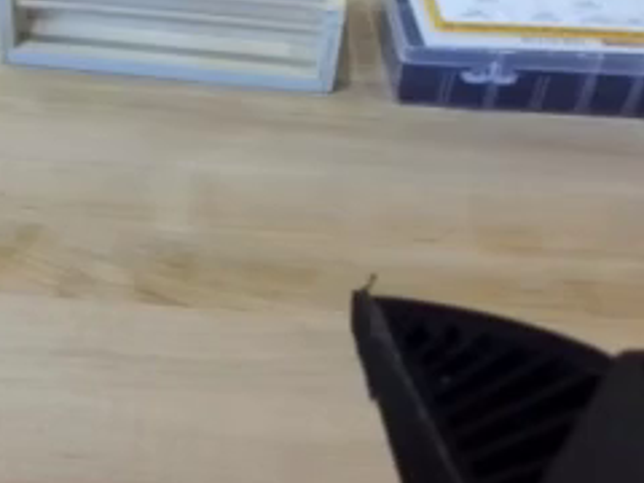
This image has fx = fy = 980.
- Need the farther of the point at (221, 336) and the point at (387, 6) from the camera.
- the point at (387, 6)
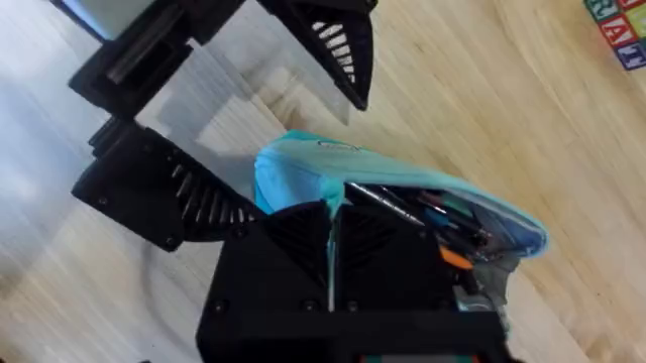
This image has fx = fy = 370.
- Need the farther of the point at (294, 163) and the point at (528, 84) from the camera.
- the point at (528, 84)
